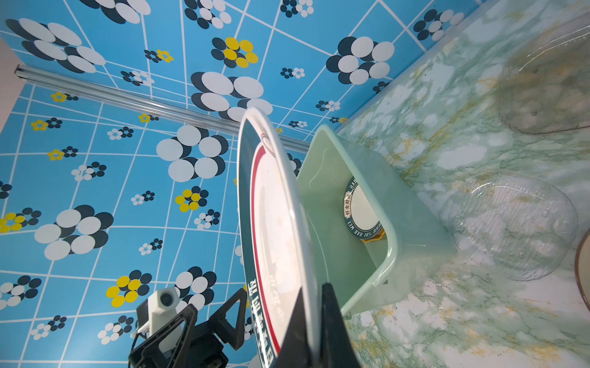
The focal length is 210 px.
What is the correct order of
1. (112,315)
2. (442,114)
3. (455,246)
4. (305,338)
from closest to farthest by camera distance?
(305,338)
(455,246)
(442,114)
(112,315)

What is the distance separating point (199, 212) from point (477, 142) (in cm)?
78.7

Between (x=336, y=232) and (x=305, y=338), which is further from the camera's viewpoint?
(x=336, y=232)

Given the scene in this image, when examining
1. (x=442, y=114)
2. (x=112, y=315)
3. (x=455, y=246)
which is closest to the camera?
(x=455, y=246)

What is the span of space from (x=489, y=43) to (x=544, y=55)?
96 mm

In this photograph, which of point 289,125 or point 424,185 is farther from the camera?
point 289,125

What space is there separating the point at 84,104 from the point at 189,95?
314 millimetres

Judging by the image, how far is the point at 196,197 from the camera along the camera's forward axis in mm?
728

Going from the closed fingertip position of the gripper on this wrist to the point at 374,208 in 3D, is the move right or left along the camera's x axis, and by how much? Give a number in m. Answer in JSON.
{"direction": "right", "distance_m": 0.100}

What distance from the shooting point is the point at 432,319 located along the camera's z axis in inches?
15.12

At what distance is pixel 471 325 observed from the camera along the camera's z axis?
1.088 ft

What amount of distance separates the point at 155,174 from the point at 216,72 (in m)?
0.38

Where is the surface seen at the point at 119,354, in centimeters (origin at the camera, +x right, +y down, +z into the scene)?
(-51.6, 45.0, 56.8)

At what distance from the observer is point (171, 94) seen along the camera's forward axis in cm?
67.4

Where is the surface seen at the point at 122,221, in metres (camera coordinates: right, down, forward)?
(-0.562, 0.119, 0.627)

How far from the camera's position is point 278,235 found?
0.15 m

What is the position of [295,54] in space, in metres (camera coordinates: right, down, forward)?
(-0.030, -0.311, 0.546)

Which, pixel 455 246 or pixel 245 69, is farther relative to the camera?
pixel 245 69

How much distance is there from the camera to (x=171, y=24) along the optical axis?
0.47 metres

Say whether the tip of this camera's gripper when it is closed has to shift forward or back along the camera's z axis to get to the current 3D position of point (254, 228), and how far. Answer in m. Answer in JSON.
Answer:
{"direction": "forward", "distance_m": 0.100}

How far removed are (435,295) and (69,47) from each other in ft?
3.29

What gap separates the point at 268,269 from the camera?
17.6 cm

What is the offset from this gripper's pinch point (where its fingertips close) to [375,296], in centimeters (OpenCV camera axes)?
(11.4, 13.2, 25.0)

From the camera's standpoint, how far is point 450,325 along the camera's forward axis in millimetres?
358

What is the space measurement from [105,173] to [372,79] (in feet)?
2.81

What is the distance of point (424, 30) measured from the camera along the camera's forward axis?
0.48 metres

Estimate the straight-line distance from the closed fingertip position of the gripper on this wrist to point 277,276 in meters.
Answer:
0.07
